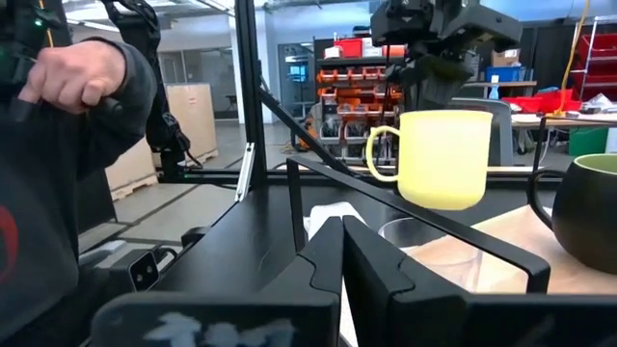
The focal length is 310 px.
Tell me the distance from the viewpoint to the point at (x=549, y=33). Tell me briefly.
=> Looks like 3.50 metres.
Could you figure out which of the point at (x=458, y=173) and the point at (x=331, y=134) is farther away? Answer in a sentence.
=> The point at (x=331, y=134) is more distant.
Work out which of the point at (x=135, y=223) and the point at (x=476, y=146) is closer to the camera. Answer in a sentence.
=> The point at (x=476, y=146) is closest.
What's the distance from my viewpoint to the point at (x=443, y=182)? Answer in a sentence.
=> It's 0.30 metres away.
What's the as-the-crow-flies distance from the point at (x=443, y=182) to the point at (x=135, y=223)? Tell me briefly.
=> Roughly 2.62 metres in a straight line.
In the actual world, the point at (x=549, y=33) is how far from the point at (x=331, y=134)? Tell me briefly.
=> 3.15 metres
